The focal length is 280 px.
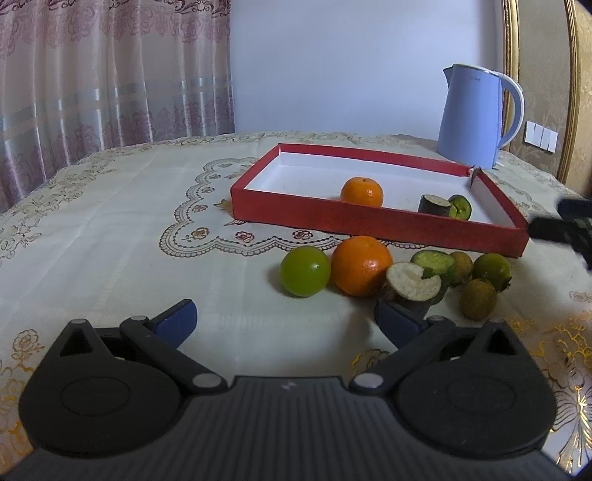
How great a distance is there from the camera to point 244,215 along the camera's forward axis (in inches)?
10.43

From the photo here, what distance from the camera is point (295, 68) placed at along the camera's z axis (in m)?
1.061

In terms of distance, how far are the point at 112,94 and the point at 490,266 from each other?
3.391 feet

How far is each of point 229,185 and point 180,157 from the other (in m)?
0.193

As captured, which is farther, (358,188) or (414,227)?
(358,188)

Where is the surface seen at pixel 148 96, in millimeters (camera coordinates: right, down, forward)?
(-499, -489, 793)

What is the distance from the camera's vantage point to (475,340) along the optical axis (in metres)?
0.069

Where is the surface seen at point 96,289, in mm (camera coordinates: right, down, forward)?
(-155, 43, 178)

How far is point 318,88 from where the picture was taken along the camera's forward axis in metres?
1.082

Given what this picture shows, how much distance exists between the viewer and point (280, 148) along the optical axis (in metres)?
0.405

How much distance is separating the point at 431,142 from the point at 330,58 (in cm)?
63.4

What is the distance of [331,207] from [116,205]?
0.879ft

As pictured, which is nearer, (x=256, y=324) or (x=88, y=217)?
(x=256, y=324)

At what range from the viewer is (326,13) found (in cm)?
88.7

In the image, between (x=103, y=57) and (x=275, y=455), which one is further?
(x=103, y=57)

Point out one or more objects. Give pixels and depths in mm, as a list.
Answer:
- table [111, 222]: 270 mm
- blue kettle [472, 118]: 458 mm
- shallow red tray [370, 222]: 237 mm
- green fruit [305, 271]: 171 mm

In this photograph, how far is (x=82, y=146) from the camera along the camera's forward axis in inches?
25.39

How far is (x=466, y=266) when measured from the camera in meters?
0.182
